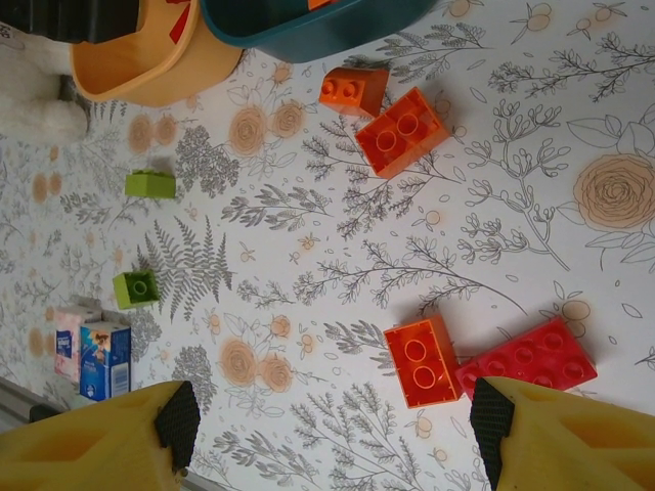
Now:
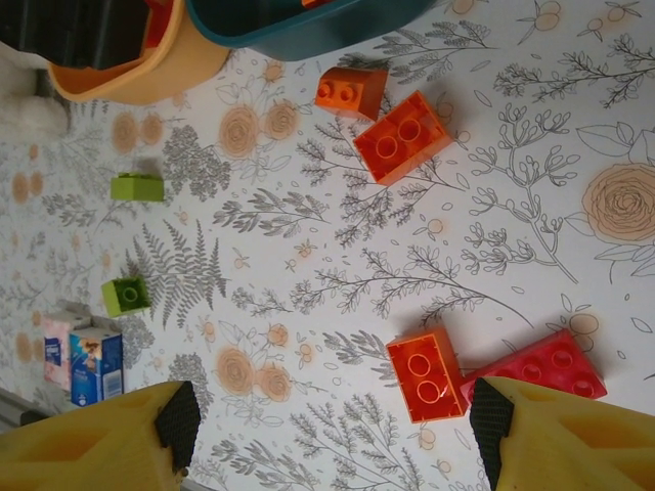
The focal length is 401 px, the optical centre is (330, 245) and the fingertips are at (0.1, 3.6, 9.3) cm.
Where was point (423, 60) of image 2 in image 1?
[422, 61]
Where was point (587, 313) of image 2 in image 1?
[579, 300]
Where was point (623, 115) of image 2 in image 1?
[611, 108]
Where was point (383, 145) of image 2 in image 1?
[382, 139]
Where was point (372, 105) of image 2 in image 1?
[373, 103]
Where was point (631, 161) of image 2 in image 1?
[620, 151]
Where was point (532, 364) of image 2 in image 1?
[525, 348]
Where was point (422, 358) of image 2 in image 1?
[418, 344]
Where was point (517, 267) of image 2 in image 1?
[511, 256]
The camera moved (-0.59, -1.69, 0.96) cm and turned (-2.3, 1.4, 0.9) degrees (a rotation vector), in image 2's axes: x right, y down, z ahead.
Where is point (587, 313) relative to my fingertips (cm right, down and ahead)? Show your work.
In image 1: (579, 300)
Lens distortion: small
Corrected for the turn = (579, 300) rotated by (2.3, -1.4, -0.9) degrees = (565, 279)
Shift in y = 279 − 313 = -34 px
Pixels from centre = 279 − 245 = 34 px
Depth = (focal length × move down − pixels from centre × move ahead) / shift = (401 × (-1.69) − 34 × 0.96) / (-34) = (-677.69 − 32.64) / (-34) = -710.33 / (-34) = 20.9 cm
Right of the camera ≈ 13.6 cm
Down from the camera ≈ 3.6 cm
From the fingertips = (right, down, depth) − fingertips = (13.6, 3.6, 20.9) − (0.1, 3.6, 9.3) = (13.5, 0.0, 11.6) cm
If I closed now, would that point be between the fingertips? no
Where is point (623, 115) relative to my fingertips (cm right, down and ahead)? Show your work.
In image 1: (611, 108)
Lens distortion: small
Corrected for the turn = (611, 108) rotated by (2.3, -1.4, -0.9) degrees = (598, 88)
Shift in y = 88 − 115 = -27 px
Pixels from centre = 88 − 245 = -157 px
Depth = (focal length × move down − pixels from centre × move ahead) / shift = (401 × (-1.69) − (-157) × 0.96) / (-27) = (-677.69 − (-150.72)) / (-27) = -526.97 / (-27) = 19.5 cm
Right of the camera ≈ 14.5 cm
Down from the camera ≈ -6.4 cm
From the fingertips = (right, down, depth) − fingertips = (14.5, -6.4, 19.5) − (0.1, 3.6, 9.3) = (14.4, -10.0, 10.2) cm
If I closed now, would that point be between the fingertips? no
